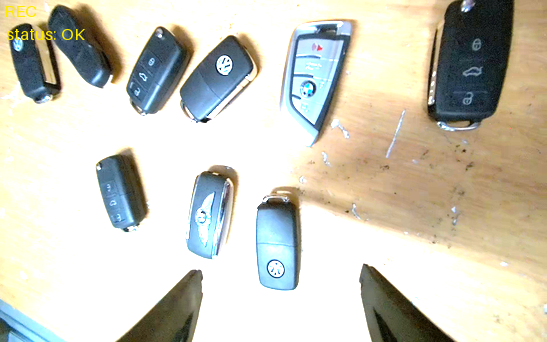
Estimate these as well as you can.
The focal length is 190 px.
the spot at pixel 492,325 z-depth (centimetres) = 13
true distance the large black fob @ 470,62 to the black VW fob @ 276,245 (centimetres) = 16
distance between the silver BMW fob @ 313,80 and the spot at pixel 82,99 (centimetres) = 23
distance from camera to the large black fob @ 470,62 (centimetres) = 11
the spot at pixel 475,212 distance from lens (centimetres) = 13
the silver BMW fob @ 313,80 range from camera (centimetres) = 13
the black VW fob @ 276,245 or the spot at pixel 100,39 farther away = spot at pixel 100,39
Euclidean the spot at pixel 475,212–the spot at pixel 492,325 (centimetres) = 7
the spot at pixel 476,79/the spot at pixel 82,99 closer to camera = spot at pixel 476,79
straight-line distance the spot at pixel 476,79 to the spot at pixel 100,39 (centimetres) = 30
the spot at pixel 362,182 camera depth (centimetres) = 14
